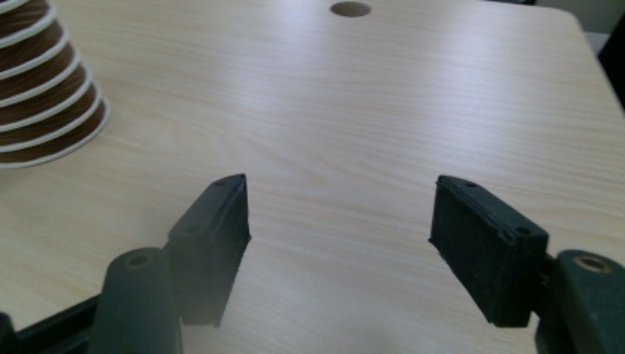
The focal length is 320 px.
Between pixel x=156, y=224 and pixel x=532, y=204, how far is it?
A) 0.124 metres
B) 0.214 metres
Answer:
B) 0.214 metres
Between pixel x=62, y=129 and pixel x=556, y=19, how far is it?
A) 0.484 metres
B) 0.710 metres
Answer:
A) 0.484 metres
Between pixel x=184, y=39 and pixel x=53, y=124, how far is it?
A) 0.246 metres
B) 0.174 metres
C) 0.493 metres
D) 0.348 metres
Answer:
B) 0.174 metres
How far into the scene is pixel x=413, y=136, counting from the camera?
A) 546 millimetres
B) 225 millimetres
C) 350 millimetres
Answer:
B) 225 millimetres
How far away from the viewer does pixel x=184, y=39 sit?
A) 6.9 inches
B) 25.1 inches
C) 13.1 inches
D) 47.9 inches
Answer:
C) 13.1 inches
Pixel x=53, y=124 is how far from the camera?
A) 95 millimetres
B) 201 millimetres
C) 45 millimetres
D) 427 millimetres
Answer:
B) 201 millimetres
